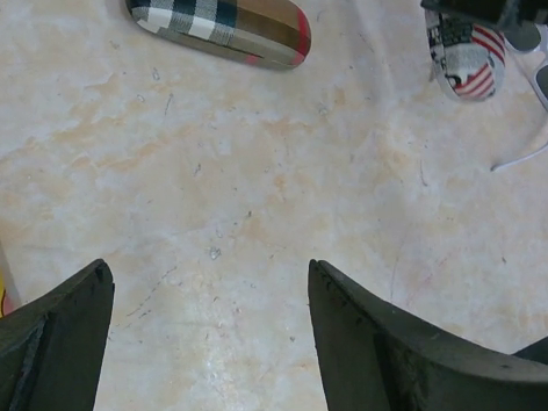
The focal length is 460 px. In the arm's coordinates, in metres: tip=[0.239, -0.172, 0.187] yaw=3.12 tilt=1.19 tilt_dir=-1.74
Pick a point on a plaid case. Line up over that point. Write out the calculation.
Plaid case: at (197, 7)
Going straight down, the gripper lands at: (121, 312)
Offset right in the picture: about 0.035 m
Offset up in the picture: about 0.220 m
Picture right, in the arm's axes = (cos(yaw), sin(yaw)) = (cos(3.12), sin(3.12)) = (-1.000, 0.022)
Picture up, in the arm's axes = (-sin(yaw), cos(yaw)) = (-0.022, -1.000)
Move = offset right * picture right + offset up * picture up = 0.035 * (-1.000, 0.022) + 0.220 * (-0.022, -1.000) = (-0.040, -0.219) m
Target = tip + move = (0.239, -0.172) + (-0.040, -0.219) = (0.199, -0.391) m
Distance to move = sqrt((-0.040)^2 + (-0.219)^2) = 0.223 m
Lined up before the move (within 0.02 m)? 0.223 >= 0.02, so no
